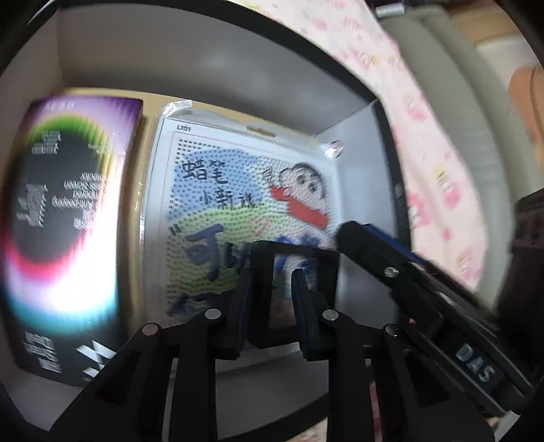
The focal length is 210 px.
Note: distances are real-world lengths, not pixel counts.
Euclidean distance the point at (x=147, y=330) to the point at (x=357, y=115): 263 millimeters
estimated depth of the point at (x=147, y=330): 65 millimeters
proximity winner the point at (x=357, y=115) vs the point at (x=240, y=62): The point at (x=240, y=62)
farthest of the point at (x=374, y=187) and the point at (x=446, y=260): The point at (x=446, y=260)
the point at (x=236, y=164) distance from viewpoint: 147 millimeters
